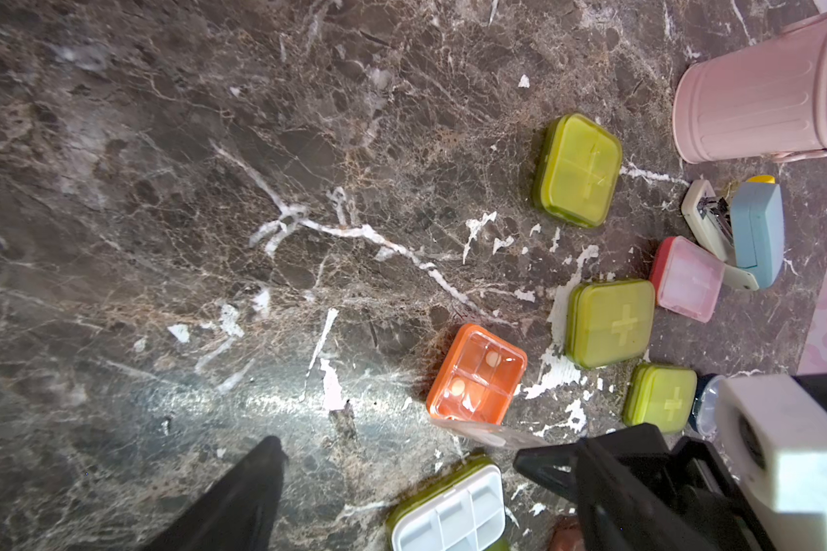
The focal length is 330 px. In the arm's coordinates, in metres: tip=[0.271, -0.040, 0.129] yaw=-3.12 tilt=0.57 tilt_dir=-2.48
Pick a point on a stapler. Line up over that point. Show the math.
Stapler: pixel (737, 229)
Where the gripper would land: (336, 330)
Gap right in the image ≈ 0.387 m
Gap up in the image ≈ 0.052 m
Image right, in the arm's axes = (cos(yaw), sin(yaw)) = (cos(-3.12), sin(-3.12)) = (-1.000, -0.022)
Image up, in the arm's axes = (-sin(yaw), cos(yaw)) = (0.022, -1.000)
Move = gap right × image right + gap up × image up = 0.387 × (-1.000, -0.022) + 0.052 × (0.022, -1.000) = (-0.386, -0.061) m
Goal = tip + move = (0.271, -0.040) + (-0.386, -0.061) = (-0.115, -0.101) m
Distance to move = √((-0.386)² + (-0.061)²) = 0.391 m
Lined up before the move (within 0.02 m)? 0.391 ≥ 0.02, so no
